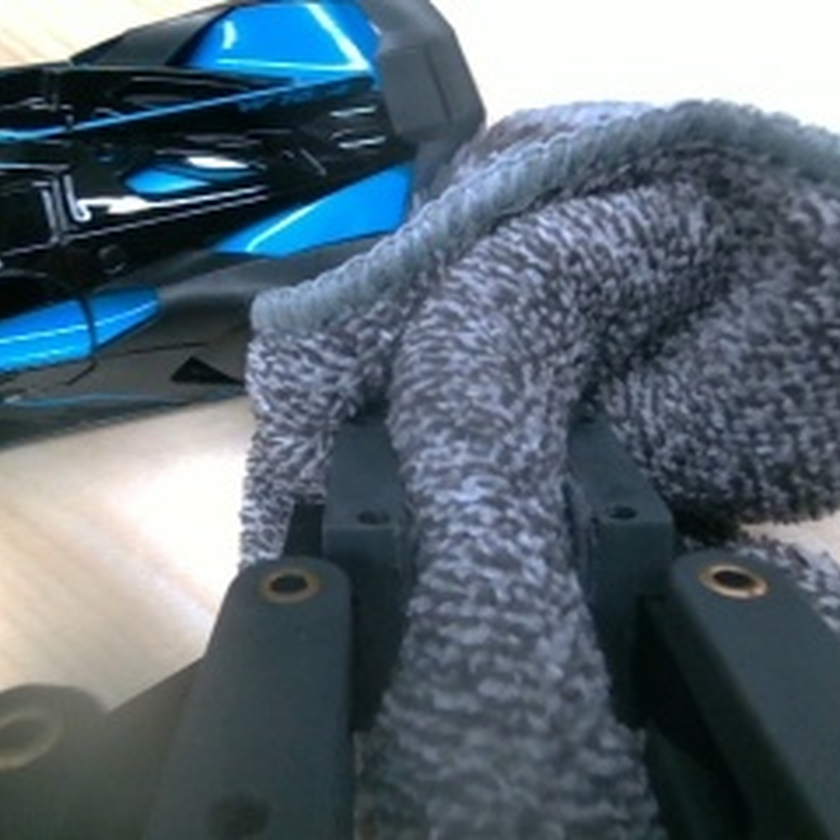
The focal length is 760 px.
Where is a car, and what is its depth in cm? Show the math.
Pixel: (110, 187)
Edges: (23, 68), (94, 422)
Size in pixels = √((94 - 23)² + (422 - 68)²) = 361 px
True size ≈ 5.7 cm
Depth = focal length × true size / size in pixels = 760 × 5.7 / 361 = 12.0 cm
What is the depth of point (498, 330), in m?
0.08
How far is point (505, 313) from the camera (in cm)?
8.0
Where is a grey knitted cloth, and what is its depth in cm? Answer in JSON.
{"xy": [698, 271], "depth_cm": 8.1}
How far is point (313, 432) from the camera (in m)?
0.09
